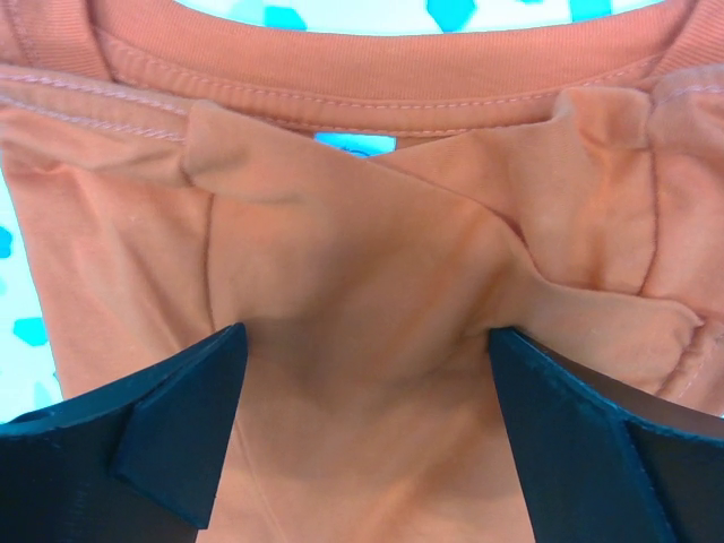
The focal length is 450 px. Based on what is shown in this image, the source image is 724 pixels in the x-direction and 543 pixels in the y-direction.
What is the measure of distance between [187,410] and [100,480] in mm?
32

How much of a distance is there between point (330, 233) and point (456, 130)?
5.1 centimetres

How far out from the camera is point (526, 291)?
0.147 meters

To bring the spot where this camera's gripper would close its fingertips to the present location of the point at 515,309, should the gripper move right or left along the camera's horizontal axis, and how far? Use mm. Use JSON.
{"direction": "right", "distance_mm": 50}

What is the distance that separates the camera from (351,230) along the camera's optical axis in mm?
146

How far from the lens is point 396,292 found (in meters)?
0.151

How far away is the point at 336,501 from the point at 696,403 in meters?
0.137

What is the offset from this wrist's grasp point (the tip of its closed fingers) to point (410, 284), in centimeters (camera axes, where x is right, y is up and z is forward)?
(1.5, 1.6, 0.1)

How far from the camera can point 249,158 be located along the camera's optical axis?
139 millimetres

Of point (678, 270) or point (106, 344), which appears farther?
point (106, 344)

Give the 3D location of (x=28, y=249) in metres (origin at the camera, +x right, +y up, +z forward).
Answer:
(-0.123, 0.010, 0.157)

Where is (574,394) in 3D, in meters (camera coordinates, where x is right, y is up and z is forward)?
(0.040, -0.023, 0.087)

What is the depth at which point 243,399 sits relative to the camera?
0.539 feet

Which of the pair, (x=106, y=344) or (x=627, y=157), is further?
(x=106, y=344)

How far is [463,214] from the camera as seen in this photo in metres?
0.143

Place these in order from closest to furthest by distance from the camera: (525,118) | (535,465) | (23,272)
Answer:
1. (535,465)
2. (525,118)
3. (23,272)

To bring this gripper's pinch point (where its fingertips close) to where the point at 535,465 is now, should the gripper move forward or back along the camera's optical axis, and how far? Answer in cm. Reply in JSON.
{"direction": "back", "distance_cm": 4.2}

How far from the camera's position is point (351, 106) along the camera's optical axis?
0.451ft

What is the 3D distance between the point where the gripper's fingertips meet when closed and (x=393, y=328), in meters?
0.011

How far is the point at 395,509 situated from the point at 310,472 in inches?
1.45

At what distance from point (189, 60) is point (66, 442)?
0.392ft

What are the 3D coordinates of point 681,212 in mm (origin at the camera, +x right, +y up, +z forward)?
(98, 21, 138)

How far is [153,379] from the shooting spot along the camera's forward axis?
0.309 feet

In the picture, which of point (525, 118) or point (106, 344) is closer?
point (525, 118)

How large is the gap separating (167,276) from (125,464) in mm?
92

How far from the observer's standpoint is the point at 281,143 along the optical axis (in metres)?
0.137

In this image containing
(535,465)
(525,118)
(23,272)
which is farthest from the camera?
(23,272)
